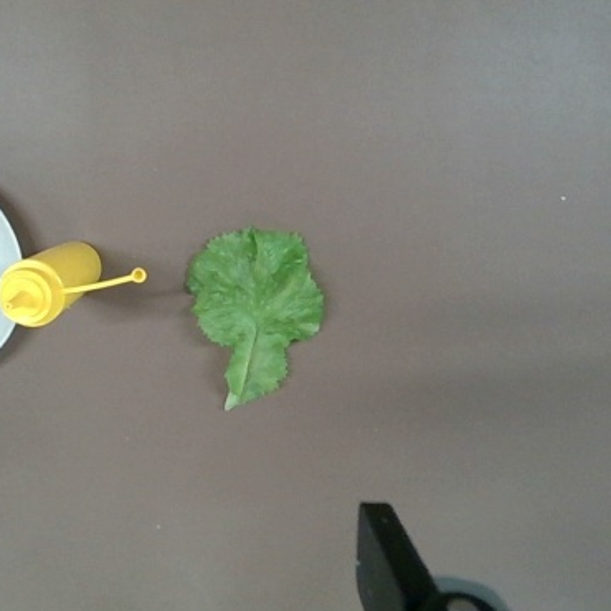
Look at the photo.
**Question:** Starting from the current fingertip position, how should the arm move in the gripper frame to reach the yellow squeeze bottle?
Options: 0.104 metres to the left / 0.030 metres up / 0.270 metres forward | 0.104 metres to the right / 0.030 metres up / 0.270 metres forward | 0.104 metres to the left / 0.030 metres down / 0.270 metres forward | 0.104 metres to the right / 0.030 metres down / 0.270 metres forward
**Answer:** 0.104 metres to the left / 0.030 metres up / 0.270 metres forward

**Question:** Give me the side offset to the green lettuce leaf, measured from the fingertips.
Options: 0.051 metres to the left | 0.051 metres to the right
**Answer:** 0.051 metres to the right

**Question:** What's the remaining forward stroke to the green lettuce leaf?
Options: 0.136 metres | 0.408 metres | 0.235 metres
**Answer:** 0.408 metres

